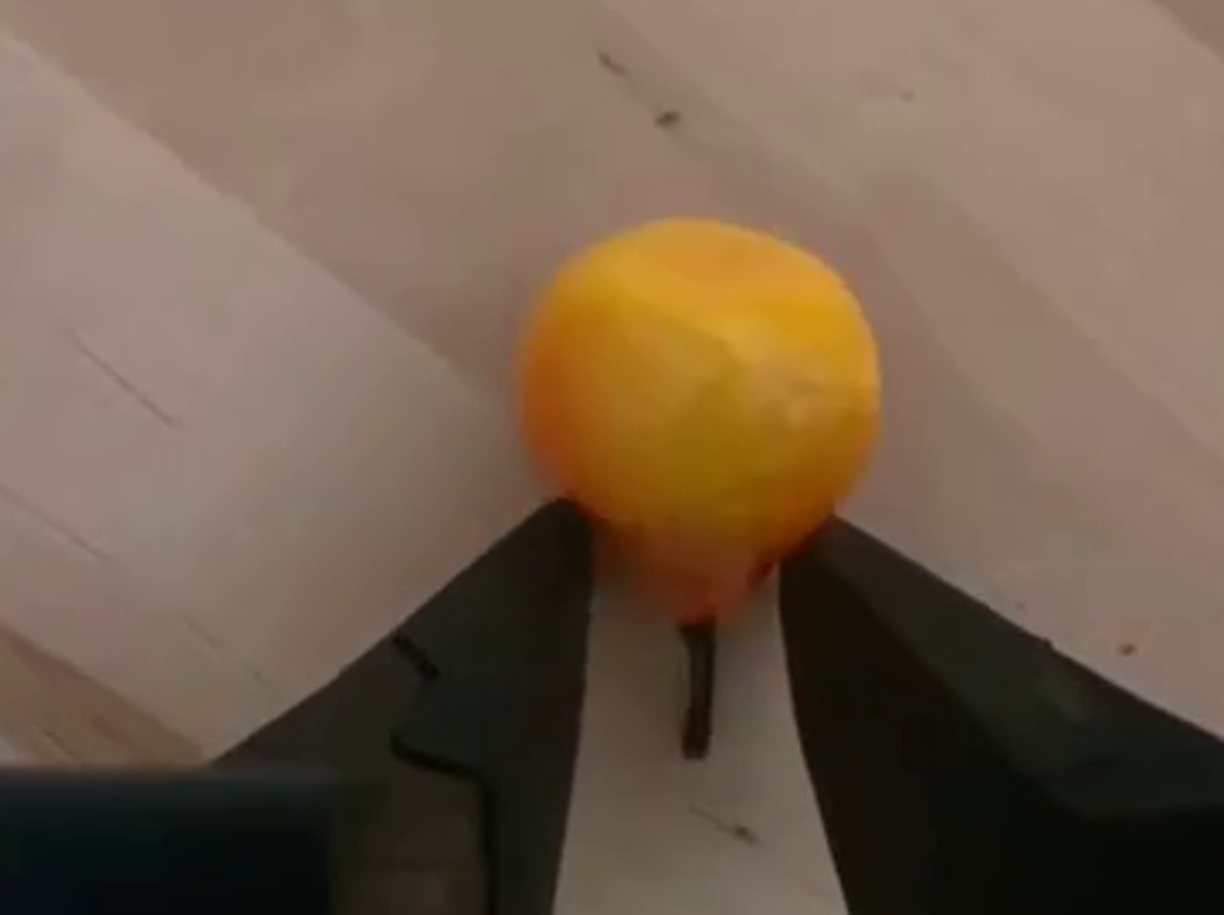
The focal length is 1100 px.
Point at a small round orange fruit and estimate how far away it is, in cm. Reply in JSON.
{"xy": [696, 347], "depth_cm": 9.0}
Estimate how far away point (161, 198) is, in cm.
10.8
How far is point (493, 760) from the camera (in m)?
0.060
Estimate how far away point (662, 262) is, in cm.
9.6
